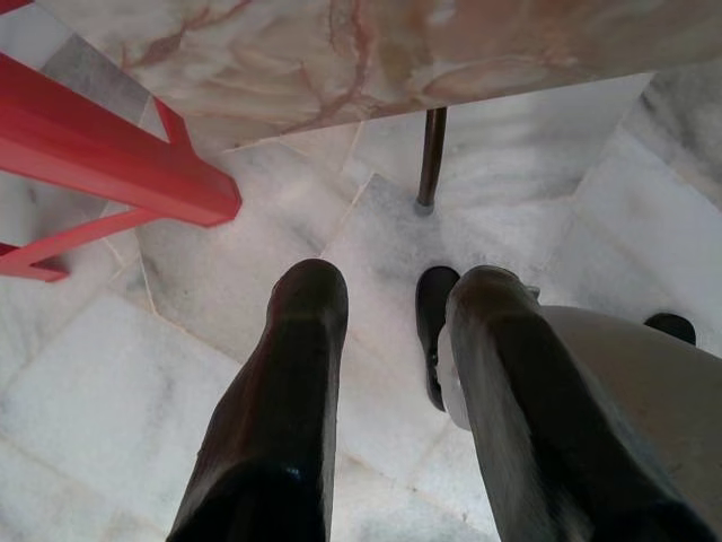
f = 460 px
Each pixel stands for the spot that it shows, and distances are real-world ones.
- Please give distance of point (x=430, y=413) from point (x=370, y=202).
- Somewhere around 12.1 inches.
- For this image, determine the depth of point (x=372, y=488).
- I'd say 25.4 inches.
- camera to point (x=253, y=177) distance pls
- Close to 26.1 inches.
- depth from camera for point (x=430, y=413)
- That's 25.0 inches.
